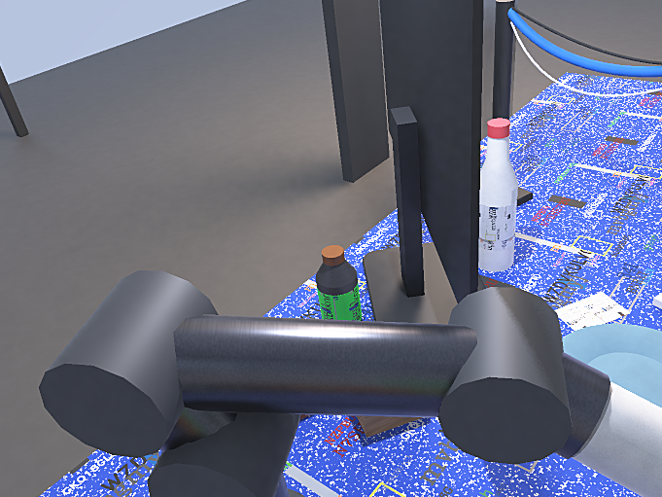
> What's the depth of the card at [591, 311] in this frame? In m, please.
roughly 0.842 meters
> What's the depth of the spot at [599, 232] in this frame? In m, please.
roughly 0.996 meters
> What's the depth of the bottle at [497, 200] in this frame? In m, please.
roughly 0.874 meters
> What's the depth of the spot at [152, 449] in this frame? In m, please.
roughly 0.436 meters
> What's the depth of the monitor at [431, 142] in this frame? In m, please.
roughly 0.689 meters
> What's the depth of the spot at [338, 248] in this frame? In m, please.
roughly 0.815 meters
> As seen in the photo, which lies farther from the camera: the spot at [293, 409] or the spot at [623, 337]?
the spot at [623, 337]
